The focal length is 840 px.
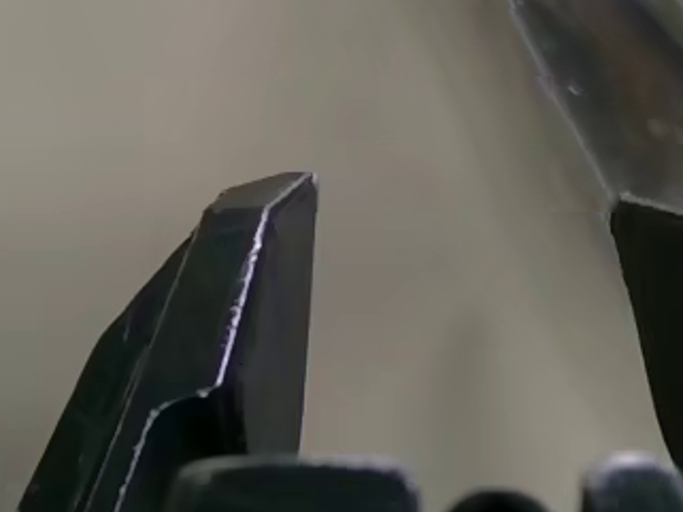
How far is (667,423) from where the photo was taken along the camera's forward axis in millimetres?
92

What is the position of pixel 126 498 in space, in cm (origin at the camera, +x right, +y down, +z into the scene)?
(-1.5, 1.7, 6.1)

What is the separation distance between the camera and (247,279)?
74mm

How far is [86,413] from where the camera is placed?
0.068 metres

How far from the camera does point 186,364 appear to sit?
6.7 cm

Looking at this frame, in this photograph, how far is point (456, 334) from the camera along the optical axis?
0.137m

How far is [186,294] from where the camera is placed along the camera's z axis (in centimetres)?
7.3

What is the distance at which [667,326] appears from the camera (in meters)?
0.090

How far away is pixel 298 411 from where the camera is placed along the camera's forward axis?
94 millimetres

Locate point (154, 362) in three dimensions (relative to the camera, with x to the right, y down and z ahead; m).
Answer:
(-0.014, 0.008, 0.068)

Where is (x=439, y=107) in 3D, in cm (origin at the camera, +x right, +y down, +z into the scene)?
(1.8, -2.8, 15.4)

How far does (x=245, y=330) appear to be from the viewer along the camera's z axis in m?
0.070

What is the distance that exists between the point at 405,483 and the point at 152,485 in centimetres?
1.8
